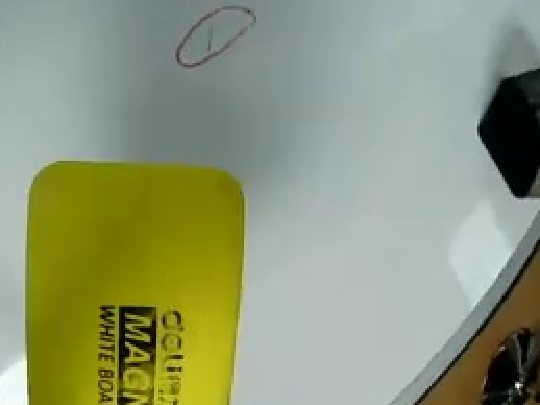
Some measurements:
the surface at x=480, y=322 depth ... 31.2 centimeters.
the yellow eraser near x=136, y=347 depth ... 8.2 centimeters.
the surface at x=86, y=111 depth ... 21.9 centimeters.
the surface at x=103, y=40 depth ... 22.3 centimeters.
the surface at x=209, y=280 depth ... 8.8 centimeters.
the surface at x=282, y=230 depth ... 25.4 centimeters.
